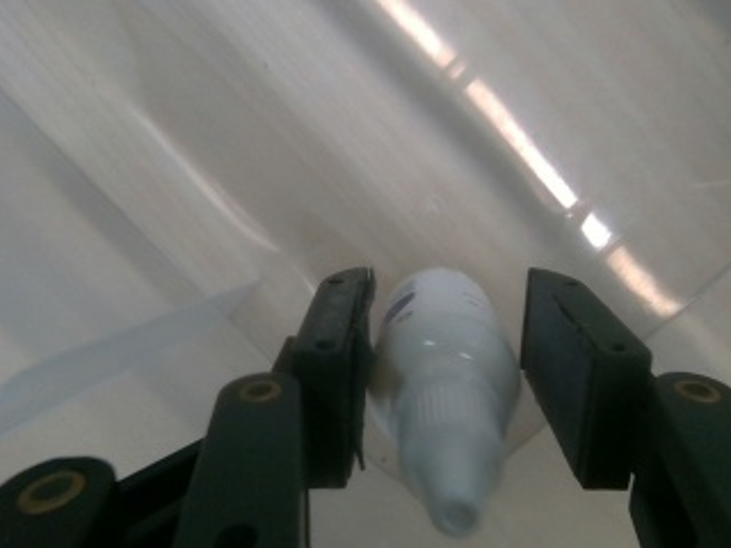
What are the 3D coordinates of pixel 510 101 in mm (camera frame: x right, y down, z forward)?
(42, -49, 139)

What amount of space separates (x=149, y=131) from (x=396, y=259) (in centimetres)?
8.2

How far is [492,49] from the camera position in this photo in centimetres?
13.8

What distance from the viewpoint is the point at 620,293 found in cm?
14.3

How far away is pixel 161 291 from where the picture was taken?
0.157 metres

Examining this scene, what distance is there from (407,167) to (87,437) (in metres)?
0.134

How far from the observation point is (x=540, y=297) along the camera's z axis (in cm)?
9.4

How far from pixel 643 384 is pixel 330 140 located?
0.107 m

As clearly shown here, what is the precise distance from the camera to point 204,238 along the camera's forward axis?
0.154 metres

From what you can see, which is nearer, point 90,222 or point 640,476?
point 640,476

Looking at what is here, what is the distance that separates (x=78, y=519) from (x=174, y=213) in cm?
11.4

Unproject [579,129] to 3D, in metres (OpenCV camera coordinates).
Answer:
(0.061, -0.042, 0.138)

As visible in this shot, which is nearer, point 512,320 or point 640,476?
point 640,476

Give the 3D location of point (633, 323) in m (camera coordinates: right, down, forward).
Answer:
(0.081, 0.015, 0.144)

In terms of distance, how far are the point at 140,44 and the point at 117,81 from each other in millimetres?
13

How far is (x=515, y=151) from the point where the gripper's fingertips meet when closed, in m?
0.058

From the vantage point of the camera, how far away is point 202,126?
0.489ft

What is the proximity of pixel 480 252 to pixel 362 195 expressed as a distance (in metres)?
0.039

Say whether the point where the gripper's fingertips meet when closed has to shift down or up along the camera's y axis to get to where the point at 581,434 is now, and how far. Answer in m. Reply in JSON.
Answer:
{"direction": "down", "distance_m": 0.018}

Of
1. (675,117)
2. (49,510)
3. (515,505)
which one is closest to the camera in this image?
(49,510)

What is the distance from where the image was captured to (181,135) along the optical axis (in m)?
0.150

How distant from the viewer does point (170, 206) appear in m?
0.154

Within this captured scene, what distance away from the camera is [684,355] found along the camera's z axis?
0.144 m

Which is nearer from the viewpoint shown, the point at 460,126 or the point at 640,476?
the point at 640,476

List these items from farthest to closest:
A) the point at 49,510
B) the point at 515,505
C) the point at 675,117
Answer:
the point at 515,505 > the point at 675,117 > the point at 49,510

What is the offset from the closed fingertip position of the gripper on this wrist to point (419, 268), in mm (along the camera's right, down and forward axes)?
(-1, -8, 37)

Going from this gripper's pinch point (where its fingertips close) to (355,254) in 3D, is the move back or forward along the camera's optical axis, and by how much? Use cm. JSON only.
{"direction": "forward", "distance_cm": 3.8}
